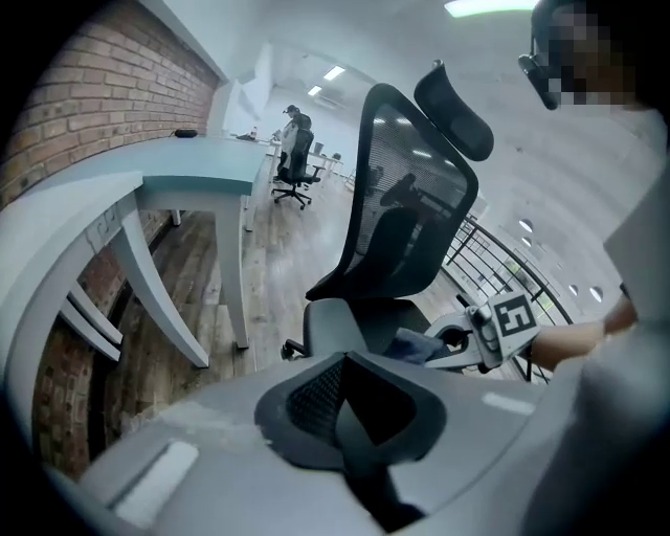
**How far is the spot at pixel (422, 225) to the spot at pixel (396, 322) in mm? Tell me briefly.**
roughly 338 mm

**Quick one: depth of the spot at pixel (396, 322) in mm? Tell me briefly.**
537 mm, roughly.

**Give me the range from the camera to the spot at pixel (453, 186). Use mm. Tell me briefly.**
383 mm, roughly.

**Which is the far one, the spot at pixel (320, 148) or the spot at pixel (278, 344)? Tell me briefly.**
Probably the spot at pixel (320, 148).

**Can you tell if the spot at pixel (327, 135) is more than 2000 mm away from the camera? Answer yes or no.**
Yes.

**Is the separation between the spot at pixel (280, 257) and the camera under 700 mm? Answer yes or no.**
No.

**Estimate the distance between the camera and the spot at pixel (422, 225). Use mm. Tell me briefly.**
Depth: 410 mm.

